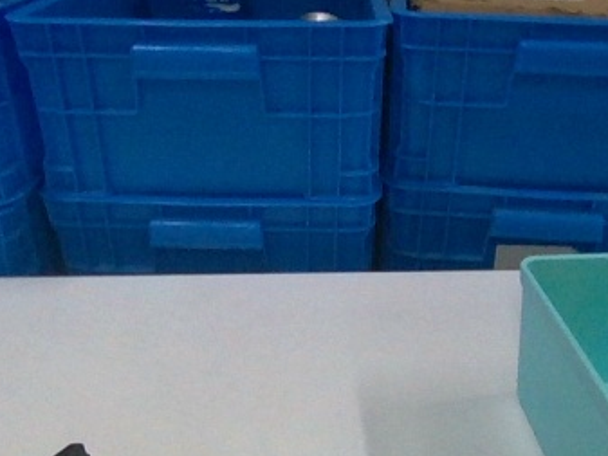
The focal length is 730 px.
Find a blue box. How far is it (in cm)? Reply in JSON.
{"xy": [255, 105], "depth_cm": 61.5}
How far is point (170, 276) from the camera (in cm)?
64.6
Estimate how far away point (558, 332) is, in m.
0.40
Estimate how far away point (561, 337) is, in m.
0.39
